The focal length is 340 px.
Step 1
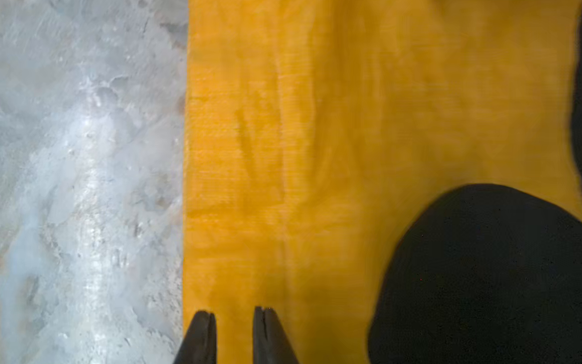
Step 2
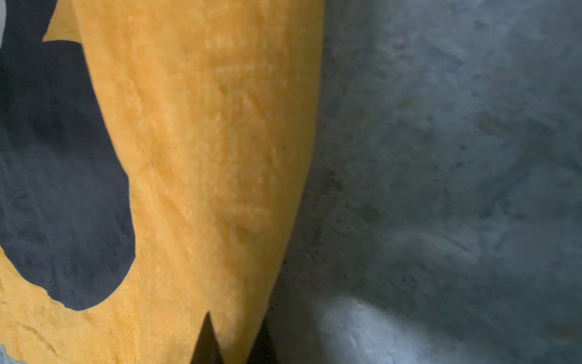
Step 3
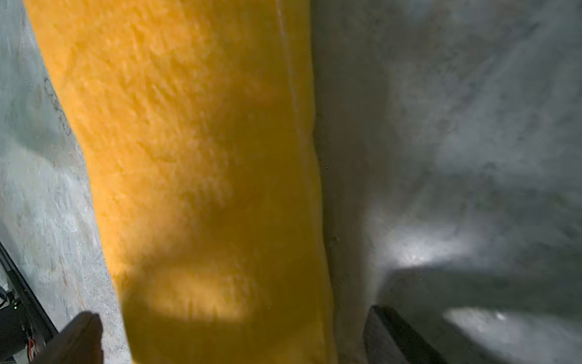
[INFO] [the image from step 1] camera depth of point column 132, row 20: 15.0 cm
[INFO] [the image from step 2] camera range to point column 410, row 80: 9.0 cm
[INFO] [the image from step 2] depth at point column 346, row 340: 12.0 cm
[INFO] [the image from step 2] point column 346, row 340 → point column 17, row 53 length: 16.8 cm
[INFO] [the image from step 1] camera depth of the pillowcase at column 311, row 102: 14.9 cm
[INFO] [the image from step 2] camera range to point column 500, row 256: 9.7 cm
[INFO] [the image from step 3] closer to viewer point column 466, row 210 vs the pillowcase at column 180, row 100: The pillowcase at column 180, row 100
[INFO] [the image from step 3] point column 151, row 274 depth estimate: 8.7 cm
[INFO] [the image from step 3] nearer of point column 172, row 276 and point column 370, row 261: Point column 172, row 276
